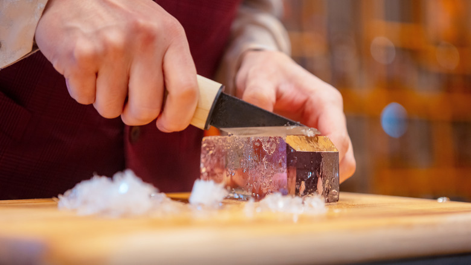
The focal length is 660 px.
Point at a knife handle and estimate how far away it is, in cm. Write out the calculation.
Position in the image: (205, 101)
Edge pixels: (200, 128), (210, 79)
Size in the image = sqrt((210 - 200)**2 + (128 - 79)**2) = 50 px
Physical size ~ 2.8 cm
Distance from the camera = focal length * physical size / size in the image = 660 * 2.8 / 50 = 37.0 cm
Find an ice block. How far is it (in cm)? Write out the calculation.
Position in the image: (272, 165)
Edge pixels: (201, 159), (338, 170)
Size in the image = sqrt((338 - 201)**2 + (170 - 159)**2) = 137 px
Physical size ~ 7.9 cm
Distance from the camera = focal length * physical size / size in the image = 660 * 7.9 / 137 = 38.1 cm
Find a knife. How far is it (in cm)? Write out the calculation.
Position in the image: (232, 111)
Edge pixels: (198, 101), (317, 133)
Size in the image = sqrt((317 - 198)**2 + (133 - 101)**2) = 123 px
Physical size ~ 7.1 cm
Distance from the camera = focal length * physical size / size in the image = 660 * 7.1 / 123 = 38.1 cm
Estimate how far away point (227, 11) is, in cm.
49.1
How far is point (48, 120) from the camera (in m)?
0.436
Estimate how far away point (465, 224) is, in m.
0.293
